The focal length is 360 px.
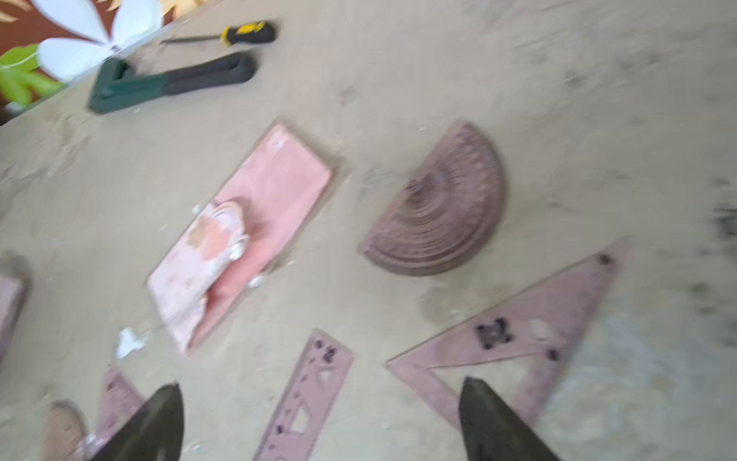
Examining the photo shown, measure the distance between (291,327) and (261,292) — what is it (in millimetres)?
33

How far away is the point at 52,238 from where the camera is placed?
13.66 inches

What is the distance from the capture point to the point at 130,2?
39.1 cm

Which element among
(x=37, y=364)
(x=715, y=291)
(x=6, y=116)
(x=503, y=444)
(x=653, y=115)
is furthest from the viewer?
(x=6, y=116)

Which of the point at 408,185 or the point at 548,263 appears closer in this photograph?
the point at 548,263

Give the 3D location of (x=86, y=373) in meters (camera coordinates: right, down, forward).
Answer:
(-0.232, 0.109, 0.280)

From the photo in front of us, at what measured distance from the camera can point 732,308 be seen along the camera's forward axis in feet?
0.577

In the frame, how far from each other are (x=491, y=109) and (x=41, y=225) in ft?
1.509

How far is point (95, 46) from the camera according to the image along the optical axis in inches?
17.08

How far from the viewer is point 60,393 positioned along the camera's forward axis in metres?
0.284

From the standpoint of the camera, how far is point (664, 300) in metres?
0.183

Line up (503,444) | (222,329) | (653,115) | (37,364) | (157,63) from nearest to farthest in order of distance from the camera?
(503,444) < (653,115) < (222,329) < (37,364) < (157,63)

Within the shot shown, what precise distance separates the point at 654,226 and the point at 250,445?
24.0 cm

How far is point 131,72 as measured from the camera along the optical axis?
0.353 m

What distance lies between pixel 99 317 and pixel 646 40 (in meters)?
0.425

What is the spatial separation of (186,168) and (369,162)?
175 mm

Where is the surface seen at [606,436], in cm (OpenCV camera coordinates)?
(9.8, 8.0, 17.7)

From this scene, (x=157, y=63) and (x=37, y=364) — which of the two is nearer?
(x=37, y=364)

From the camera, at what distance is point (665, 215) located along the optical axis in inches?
7.51

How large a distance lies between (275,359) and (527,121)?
203 millimetres

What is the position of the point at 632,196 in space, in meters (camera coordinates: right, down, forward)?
(0.127, -0.017, 0.197)

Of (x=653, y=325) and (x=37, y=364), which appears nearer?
(x=653, y=325)

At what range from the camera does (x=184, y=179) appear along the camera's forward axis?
11.97 inches
